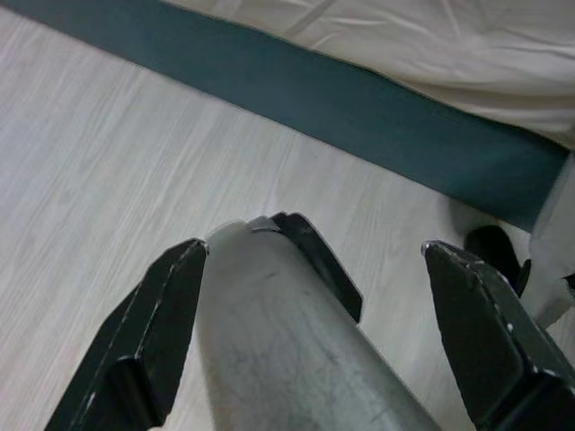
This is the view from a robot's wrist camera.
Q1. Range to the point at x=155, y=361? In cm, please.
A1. The depth of the point at x=155, y=361 is 7.2cm.

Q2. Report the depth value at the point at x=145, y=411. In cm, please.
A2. Judging by eye, the point at x=145, y=411 is 7.3cm from the camera.

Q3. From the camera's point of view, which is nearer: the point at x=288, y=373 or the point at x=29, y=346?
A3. Between the point at x=29, y=346 and the point at x=288, y=373, the nearer to the camera turns out to be the point at x=288, y=373.

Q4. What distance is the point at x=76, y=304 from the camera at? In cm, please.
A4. Along the camera's viewing axis, the point at x=76, y=304 is 48.7cm out.

